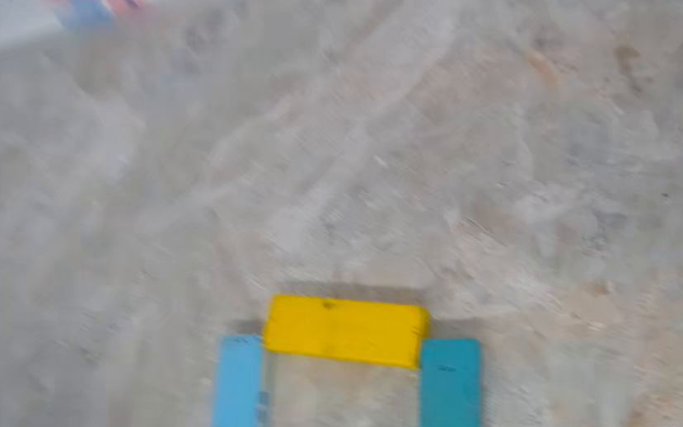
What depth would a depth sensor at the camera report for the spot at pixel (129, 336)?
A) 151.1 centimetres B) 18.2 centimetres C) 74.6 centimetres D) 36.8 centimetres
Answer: D) 36.8 centimetres
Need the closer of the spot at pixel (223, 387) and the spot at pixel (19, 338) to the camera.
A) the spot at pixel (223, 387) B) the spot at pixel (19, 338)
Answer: A) the spot at pixel (223, 387)
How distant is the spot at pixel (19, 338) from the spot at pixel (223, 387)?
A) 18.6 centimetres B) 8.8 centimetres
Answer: A) 18.6 centimetres
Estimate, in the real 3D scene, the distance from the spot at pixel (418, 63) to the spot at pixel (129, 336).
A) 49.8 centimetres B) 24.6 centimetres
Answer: B) 24.6 centimetres
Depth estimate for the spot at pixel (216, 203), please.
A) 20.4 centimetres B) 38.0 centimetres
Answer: B) 38.0 centimetres
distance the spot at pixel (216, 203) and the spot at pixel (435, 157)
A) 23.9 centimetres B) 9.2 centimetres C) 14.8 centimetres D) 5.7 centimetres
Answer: C) 14.8 centimetres
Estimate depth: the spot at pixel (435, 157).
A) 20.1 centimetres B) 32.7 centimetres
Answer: B) 32.7 centimetres
